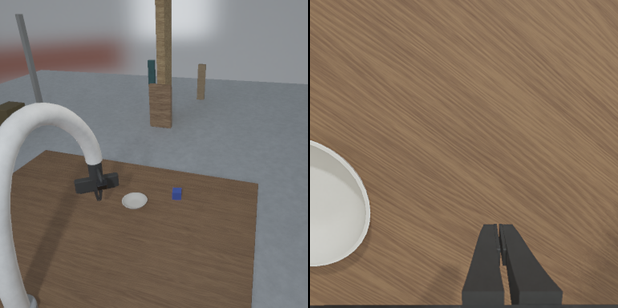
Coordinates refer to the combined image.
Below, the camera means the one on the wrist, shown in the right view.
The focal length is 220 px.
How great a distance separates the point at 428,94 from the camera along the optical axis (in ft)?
0.54

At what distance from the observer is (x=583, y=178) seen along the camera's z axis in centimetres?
17.8

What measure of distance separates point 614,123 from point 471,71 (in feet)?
0.38

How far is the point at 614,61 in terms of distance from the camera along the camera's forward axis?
15.4cm

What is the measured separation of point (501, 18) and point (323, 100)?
13.9 centimetres

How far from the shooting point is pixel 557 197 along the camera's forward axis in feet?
0.60

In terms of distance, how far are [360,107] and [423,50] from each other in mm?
62

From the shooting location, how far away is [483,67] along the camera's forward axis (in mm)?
159

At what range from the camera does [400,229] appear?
196 millimetres

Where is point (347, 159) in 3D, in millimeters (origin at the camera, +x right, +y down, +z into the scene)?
(-91, 5, 181)

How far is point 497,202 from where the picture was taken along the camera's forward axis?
0.19 m

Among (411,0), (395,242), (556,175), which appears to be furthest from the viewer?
(395,242)

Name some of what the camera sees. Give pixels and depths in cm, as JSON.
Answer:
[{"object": "bowl", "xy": [314, 204], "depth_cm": 18.8}]

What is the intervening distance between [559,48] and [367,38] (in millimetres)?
133

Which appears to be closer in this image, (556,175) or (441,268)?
(556,175)

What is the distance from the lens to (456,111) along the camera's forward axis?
6.61 inches

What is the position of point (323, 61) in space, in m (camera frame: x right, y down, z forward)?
(-0.098, -0.064, 0.163)
